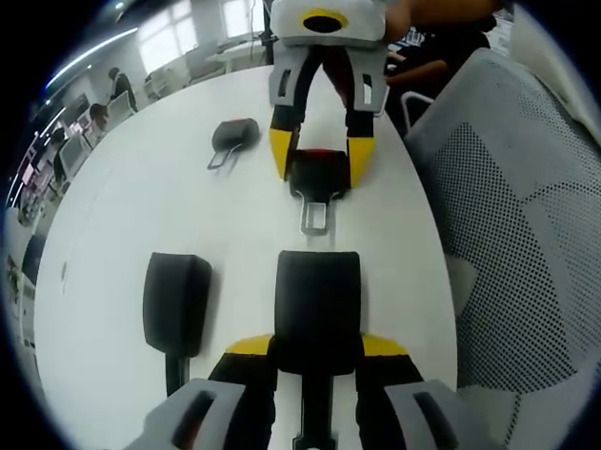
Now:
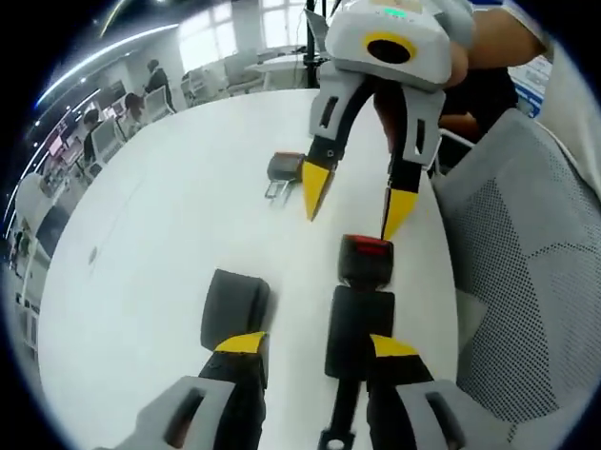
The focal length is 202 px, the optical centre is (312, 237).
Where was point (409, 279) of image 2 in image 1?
[380, 235]
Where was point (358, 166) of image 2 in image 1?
[312, 124]
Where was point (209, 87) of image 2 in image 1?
[172, 85]
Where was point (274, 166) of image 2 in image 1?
[219, 135]
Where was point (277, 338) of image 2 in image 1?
[225, 323]
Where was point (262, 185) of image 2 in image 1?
[208, 159]
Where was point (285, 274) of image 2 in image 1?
[229, 246]
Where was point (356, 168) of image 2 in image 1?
[310, 127]
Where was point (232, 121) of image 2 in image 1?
[186, 106]
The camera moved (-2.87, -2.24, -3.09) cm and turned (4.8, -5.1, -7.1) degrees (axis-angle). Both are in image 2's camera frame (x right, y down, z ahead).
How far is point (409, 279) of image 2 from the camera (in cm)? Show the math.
In image 1: (380, 235)
Lens distortion: too large to triangulate
Depth by eye ~ 18.3 cm
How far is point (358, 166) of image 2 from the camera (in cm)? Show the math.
In image 1: (312, 124)
Lens distortion: too large to triangulate
Depth by eye ~ 28.1 cm
